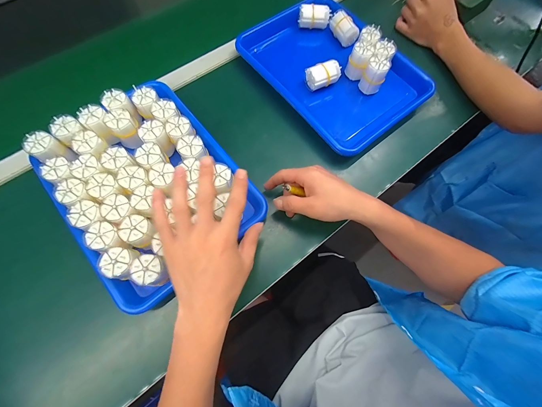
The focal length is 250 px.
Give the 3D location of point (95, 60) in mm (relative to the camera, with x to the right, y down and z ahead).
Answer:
(-738, -601, 1071)

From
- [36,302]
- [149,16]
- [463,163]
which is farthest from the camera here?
[149,16]

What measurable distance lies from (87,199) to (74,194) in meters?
0.021

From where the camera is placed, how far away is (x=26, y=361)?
1.261 ft

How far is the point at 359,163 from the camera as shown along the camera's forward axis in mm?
445

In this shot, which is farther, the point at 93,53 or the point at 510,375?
the point at 93,53

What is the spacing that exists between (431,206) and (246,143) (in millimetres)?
638

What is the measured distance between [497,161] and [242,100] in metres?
0.591

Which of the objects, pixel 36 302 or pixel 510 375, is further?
pixel 36 302

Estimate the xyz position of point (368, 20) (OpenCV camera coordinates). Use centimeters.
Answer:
(24.3, -45.8, 62.3)

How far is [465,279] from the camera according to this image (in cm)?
34.7

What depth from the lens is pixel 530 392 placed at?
0.208 m

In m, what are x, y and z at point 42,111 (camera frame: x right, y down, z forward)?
(-1.042, -0.417, 1.161)

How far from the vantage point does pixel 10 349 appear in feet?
1.248

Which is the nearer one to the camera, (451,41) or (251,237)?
(251,237)

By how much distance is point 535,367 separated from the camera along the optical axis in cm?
21.6

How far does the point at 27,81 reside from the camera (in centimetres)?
110.4

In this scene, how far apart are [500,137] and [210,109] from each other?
2.032ft

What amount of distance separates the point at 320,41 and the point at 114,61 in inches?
37.27

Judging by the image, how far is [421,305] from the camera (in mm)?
424

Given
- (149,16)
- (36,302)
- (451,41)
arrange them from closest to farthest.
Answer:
(36,302) < (451,41) < (149,16)

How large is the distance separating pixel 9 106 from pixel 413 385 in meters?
1.650

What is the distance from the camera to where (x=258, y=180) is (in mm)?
435
